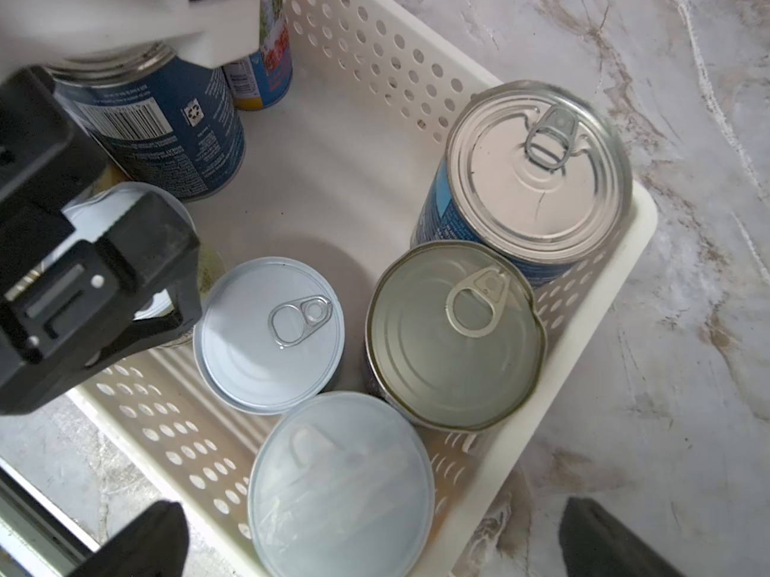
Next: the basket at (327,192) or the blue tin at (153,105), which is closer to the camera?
The blue tin.
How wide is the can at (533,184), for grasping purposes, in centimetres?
Around 8.4cm.
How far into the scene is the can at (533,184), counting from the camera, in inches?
Around 7.2in.
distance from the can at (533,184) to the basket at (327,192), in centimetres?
Around 15.2cm.
